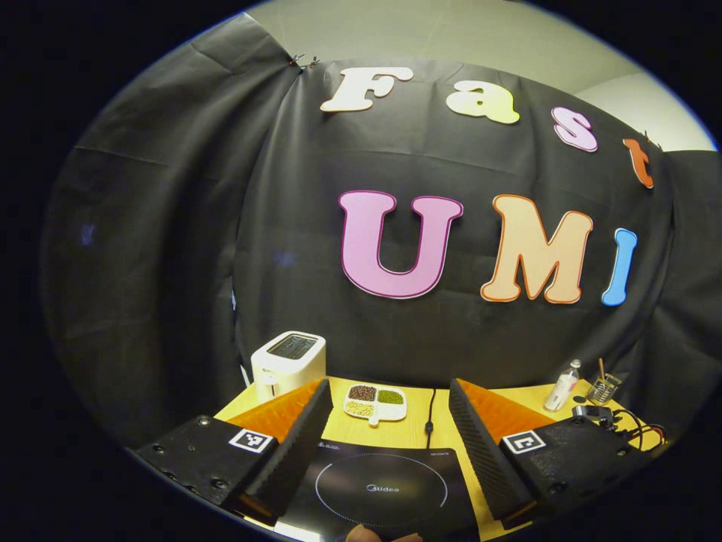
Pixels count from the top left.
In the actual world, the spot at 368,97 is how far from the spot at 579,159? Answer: 67.9 cm
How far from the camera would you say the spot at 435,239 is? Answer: 54.9 cm
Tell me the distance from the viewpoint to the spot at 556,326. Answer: 50.4 cm
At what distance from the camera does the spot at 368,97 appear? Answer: 54.9 cm
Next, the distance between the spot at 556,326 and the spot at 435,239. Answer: 46.3 cm
